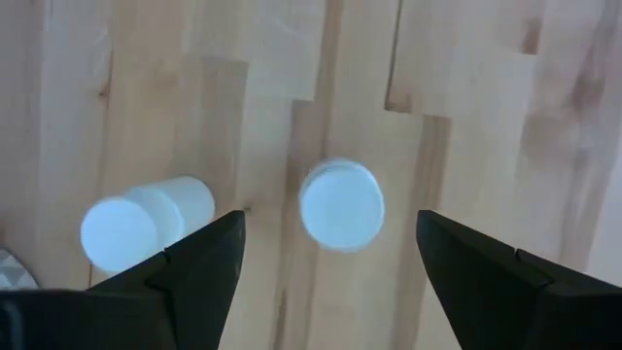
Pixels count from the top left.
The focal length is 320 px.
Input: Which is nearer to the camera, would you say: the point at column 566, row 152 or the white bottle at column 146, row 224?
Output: white bottle at column 146, row 224
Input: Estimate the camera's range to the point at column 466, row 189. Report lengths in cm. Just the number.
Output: 20.2
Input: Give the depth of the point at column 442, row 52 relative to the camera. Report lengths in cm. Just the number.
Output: 19.4
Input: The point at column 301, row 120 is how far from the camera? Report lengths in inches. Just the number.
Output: 7.9
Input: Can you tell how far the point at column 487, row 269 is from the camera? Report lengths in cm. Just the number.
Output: 7.3
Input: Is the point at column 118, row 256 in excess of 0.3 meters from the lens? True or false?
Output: false
